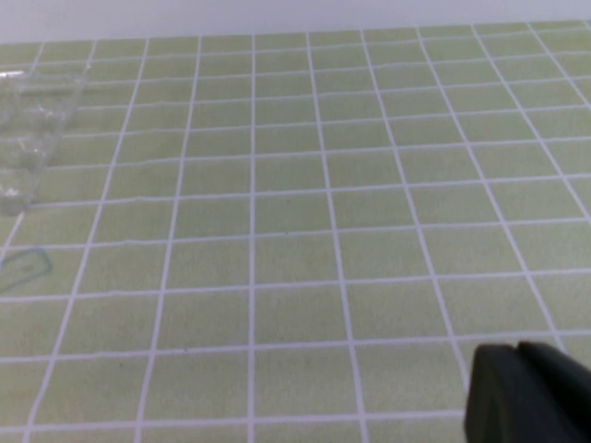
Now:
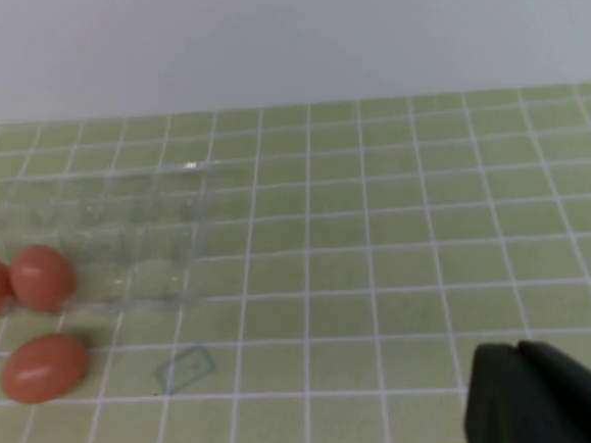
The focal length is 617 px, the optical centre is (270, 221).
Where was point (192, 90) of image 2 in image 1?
[71, 14]
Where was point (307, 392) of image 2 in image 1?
[162, 290]
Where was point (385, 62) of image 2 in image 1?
out of view
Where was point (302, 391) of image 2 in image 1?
[157, 289]
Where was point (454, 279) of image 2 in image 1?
[345, 183]
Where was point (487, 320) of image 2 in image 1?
[378, 218]
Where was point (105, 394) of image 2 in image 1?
out of view
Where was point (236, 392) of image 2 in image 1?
[74, 292]
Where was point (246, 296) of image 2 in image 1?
[105, 199]
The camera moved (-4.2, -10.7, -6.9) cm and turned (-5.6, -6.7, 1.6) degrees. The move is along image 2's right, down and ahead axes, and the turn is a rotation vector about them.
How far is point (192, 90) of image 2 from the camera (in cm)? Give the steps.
Match in image 1: (71, 14)
Lens distortion: small
Without the rotation = (71, 14) rotated by (5.6, 6.7, -1.6) degrees = (136, -43)
Shift in y = -43 - 90 = -133 px
Pixels from centre = -43 - 221 = -264 px
Depth = (focal length · move down - pixels from centre · move ahead) / shift = (617 · (-10.7) - (-264) · (-6.9)) / (-133) = (-6601.9 - 1821.6) / (-133) = -8423.5 / (-133) = 63.3 cm
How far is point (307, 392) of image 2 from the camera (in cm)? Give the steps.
Match in image 1: (162, 290)
Lens distortion: small
Without the rotation = (162, 290) rotated by (5.6, 6.7, -1.6) degrees = (237, 231)
Shift in y = 231 - 392 = -161 px
Pixels from centre = 231 - 221 = 10 px
Depth = (focal length · move down - pixels from centre · move ahead) / shift = (617 · (-10.7) - 10 · (-6.9)) / (-161) = (-6601.9 - (-69)) / (-161) = -6532.9 / (-161) = 40.6 cm
